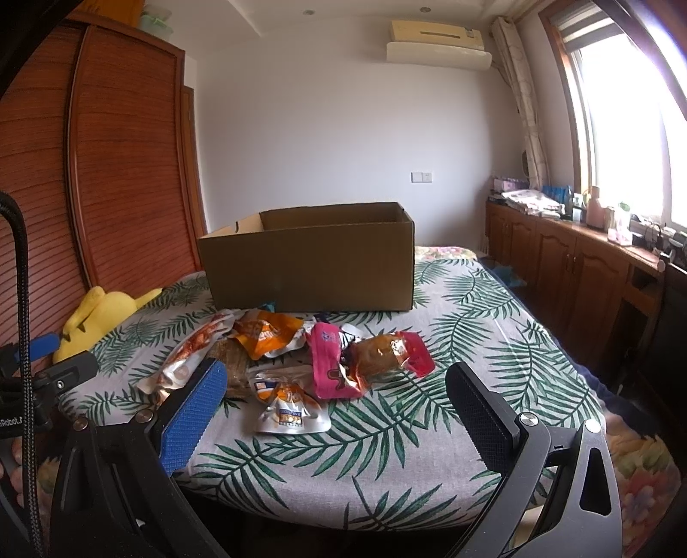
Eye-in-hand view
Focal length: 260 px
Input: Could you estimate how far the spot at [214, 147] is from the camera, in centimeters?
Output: 195.2 cm
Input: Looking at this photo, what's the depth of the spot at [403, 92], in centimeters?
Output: 166.3 cm
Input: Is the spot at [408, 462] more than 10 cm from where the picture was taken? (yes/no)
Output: yes
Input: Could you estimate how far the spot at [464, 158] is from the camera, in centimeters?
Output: 182.3 cm
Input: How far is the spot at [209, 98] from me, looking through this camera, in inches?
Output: 69.3 in
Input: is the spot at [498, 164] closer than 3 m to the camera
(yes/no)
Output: yes
